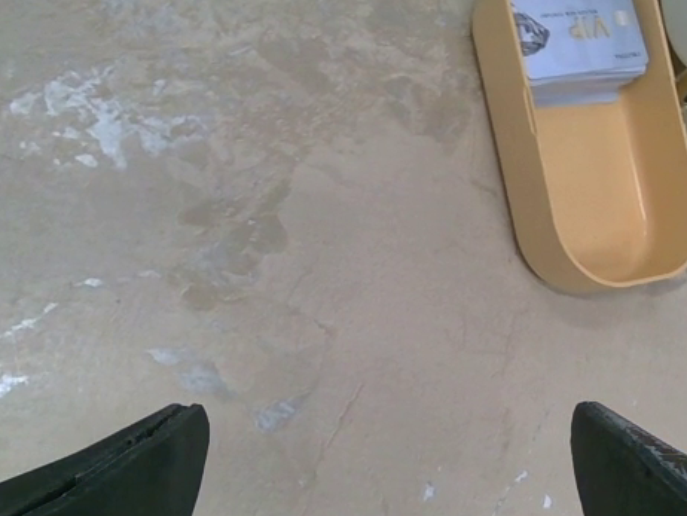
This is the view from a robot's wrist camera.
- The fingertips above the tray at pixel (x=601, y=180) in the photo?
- No
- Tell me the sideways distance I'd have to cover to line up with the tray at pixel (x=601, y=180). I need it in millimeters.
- 115mm to the right
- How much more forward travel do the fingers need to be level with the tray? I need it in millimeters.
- About 229mm
